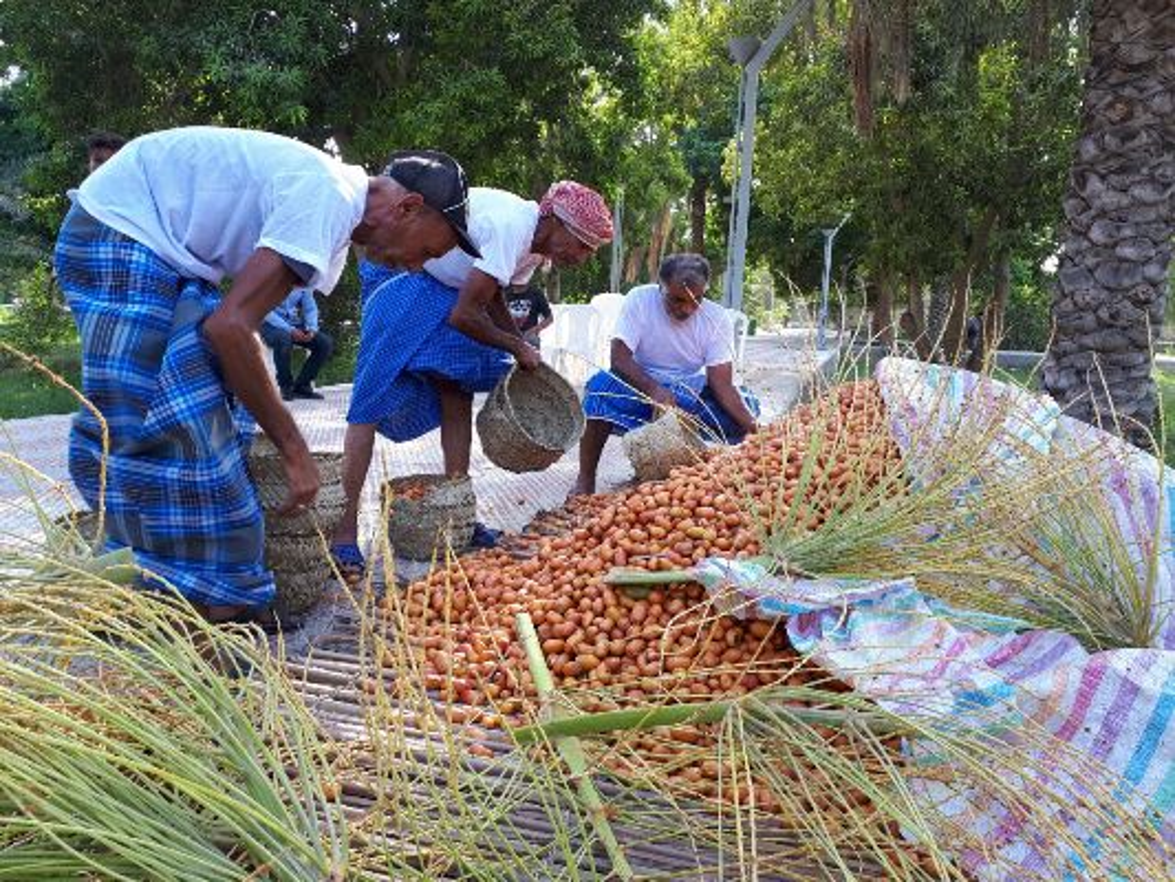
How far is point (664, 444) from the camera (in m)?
4.270
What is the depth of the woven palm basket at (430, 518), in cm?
357.0
